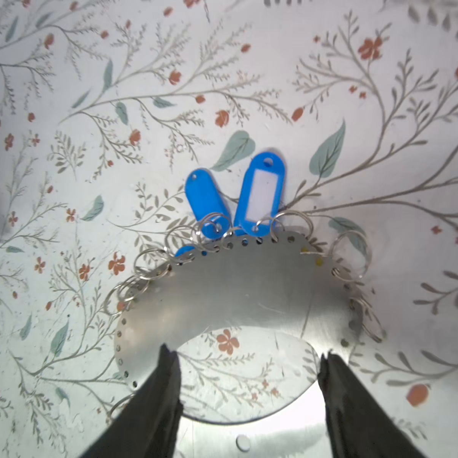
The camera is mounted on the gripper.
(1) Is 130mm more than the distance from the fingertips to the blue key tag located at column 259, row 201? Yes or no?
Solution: yes
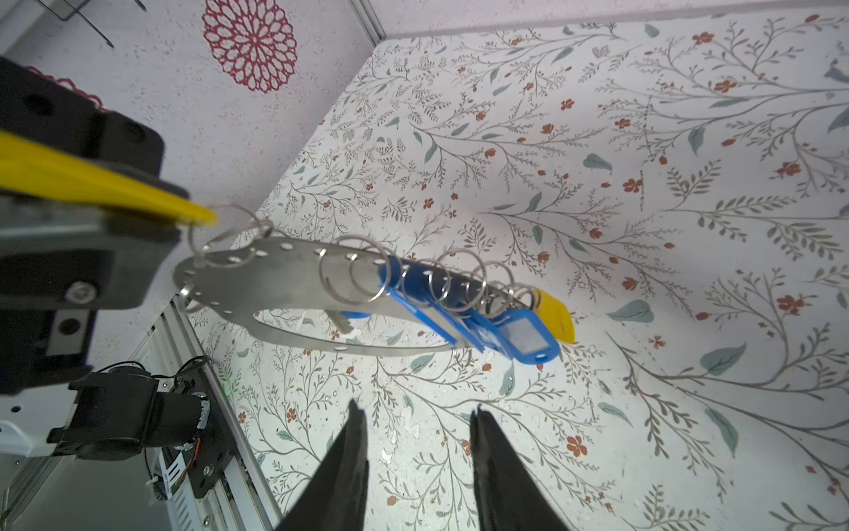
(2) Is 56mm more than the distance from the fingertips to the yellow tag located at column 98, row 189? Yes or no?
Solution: no
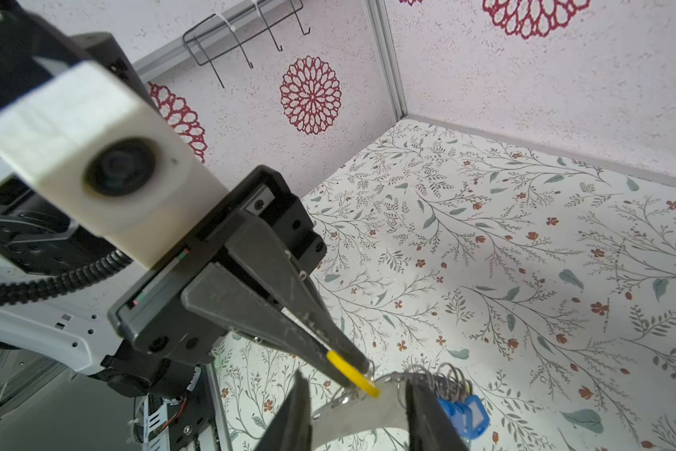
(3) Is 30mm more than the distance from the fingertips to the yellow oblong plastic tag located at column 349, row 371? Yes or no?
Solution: yes
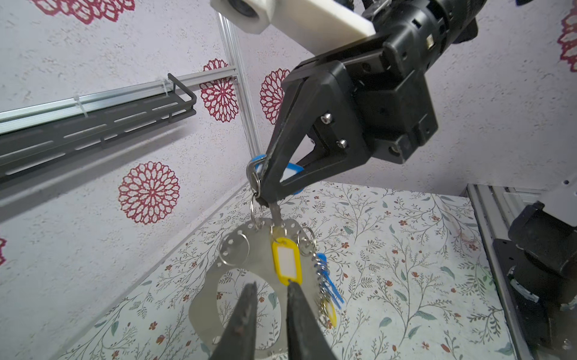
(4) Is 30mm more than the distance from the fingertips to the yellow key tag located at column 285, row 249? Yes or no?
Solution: no
